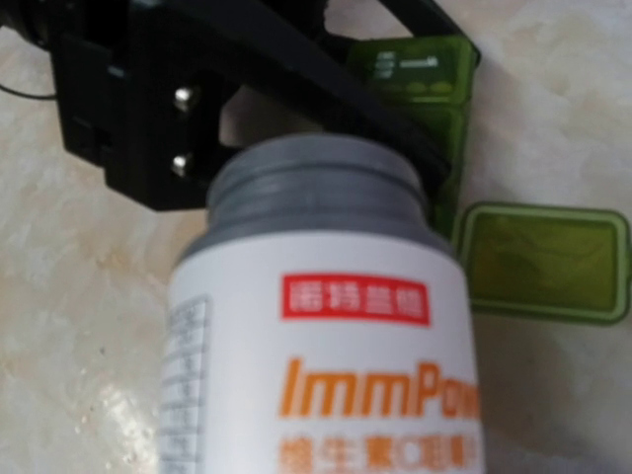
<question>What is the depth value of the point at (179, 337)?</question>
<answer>roughly 0.068 meters</answer>
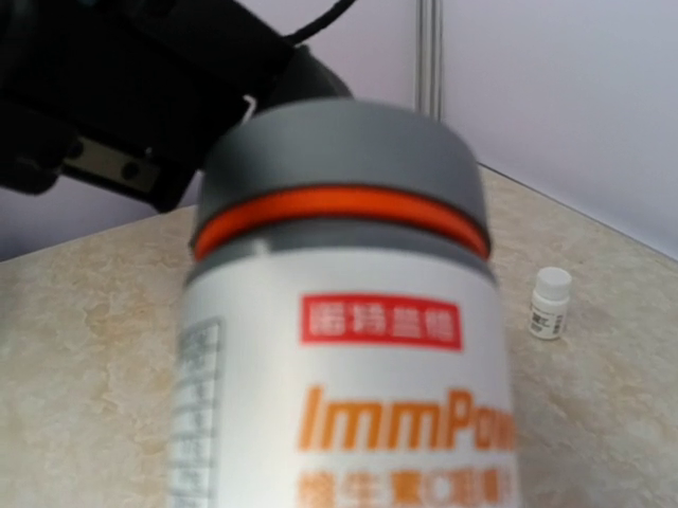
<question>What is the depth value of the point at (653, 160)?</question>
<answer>roughly 0.581 meters</answer>
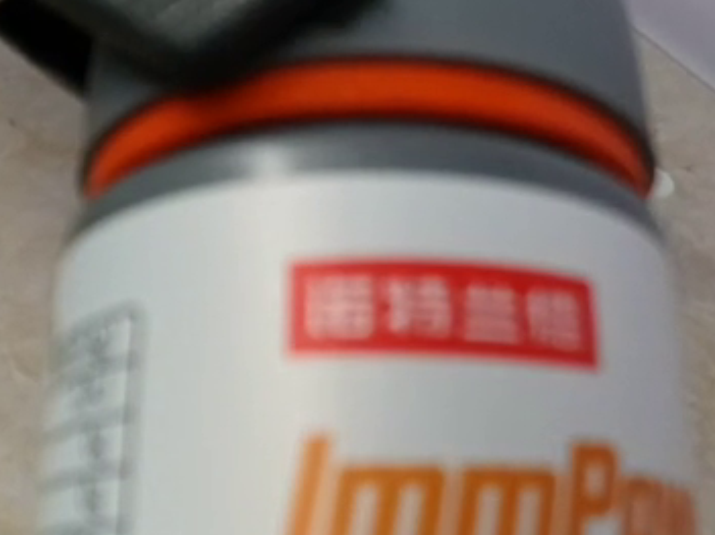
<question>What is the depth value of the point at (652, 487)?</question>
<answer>roughly 0.064 meters</answer>
